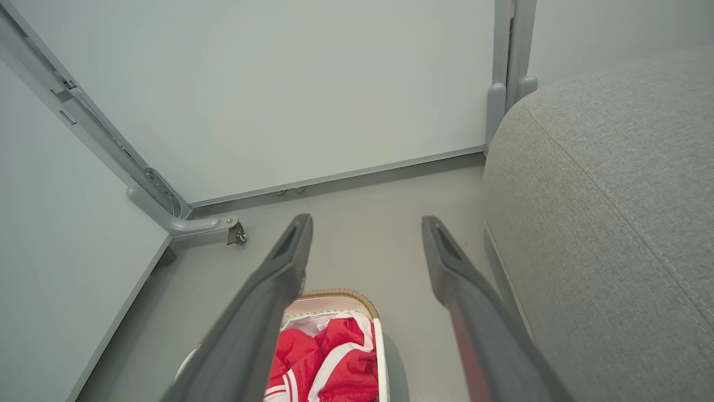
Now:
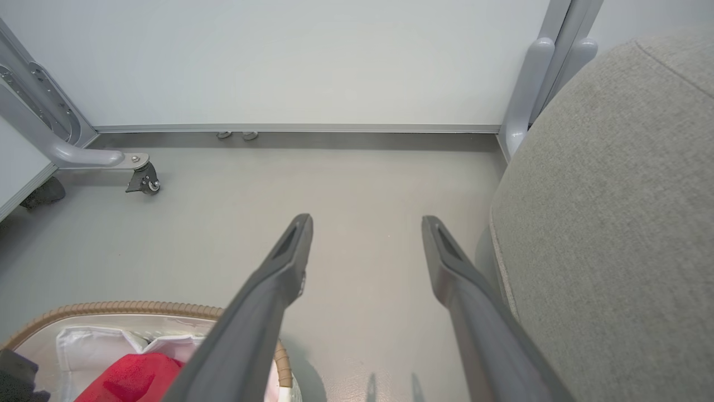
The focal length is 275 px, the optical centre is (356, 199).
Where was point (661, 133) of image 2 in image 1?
[528, 152]
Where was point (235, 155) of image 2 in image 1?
[293, 205]
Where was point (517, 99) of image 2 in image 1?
[490, 125]
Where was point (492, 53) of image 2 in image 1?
[463, 101]
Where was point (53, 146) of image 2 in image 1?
[171, 222]
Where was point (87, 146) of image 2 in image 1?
[186, 219]
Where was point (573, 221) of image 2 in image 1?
[508, 201]
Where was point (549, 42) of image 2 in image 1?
[501, 85]
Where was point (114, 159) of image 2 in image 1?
[214, 223]
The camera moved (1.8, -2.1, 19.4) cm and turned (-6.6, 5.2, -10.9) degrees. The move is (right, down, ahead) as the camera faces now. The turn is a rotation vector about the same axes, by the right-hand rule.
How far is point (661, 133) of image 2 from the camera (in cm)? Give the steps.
In image 1: (528, 152)
Lens distortion: too large to triangulate
Depth by eye ≈ 14.5 cm
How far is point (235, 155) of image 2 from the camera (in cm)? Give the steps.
In image 1: (293, 205)
Lens distortion: small
With the camera's turn undone = (293, 205) rotated by (6.6, -5.2, 10.9) degrees = (269, 158)
Shift in x = 269 − 235 = 34 px
Pixels from centre = 269 − 356 = -87 px
Depth = (focal length × move right − pixels from centre × move ahead) / shift = (275 × 1.8 − (-87) × 19.4) / 34 = (495 − (-1687.8)) / 34 = 2182.8 / 34 = 64.2 cm
